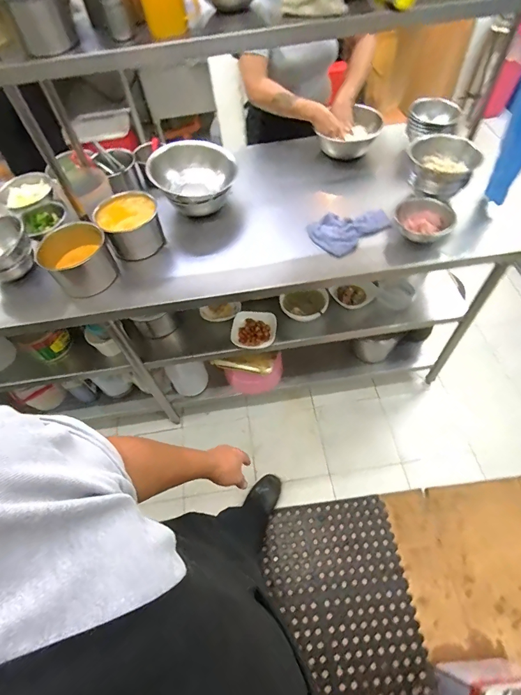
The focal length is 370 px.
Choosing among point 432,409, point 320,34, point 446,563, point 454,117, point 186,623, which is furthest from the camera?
point 432,409

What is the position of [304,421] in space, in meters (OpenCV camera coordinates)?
(0.216, 0.361, 1.804)

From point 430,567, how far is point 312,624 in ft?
1.596

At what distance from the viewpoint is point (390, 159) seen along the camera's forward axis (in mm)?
1328

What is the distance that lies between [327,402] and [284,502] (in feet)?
1.667

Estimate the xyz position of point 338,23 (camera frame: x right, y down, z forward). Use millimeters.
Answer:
(156, -652, 747)

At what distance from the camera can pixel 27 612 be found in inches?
6.38

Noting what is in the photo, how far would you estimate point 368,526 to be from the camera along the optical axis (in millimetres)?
1465

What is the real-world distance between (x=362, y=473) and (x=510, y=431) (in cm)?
65.0

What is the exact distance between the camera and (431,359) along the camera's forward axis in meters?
1.723

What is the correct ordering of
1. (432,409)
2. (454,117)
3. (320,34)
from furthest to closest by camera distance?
(432,409) > (454,117) > (320,34)

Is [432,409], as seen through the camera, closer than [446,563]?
No

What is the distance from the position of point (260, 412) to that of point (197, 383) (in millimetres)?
403

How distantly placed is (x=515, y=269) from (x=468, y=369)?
3.008 ft

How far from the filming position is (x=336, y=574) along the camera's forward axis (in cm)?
138.4

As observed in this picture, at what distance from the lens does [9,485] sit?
6.98 inches

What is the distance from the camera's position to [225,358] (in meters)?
1.392

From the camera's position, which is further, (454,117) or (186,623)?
(454,117)

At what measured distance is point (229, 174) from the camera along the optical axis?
117.1 cm

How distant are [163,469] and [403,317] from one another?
3.705 feet

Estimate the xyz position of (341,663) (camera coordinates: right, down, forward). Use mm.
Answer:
(273, 1067, 1256)

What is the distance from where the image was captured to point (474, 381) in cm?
167.3

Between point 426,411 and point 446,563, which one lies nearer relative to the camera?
point 446,563
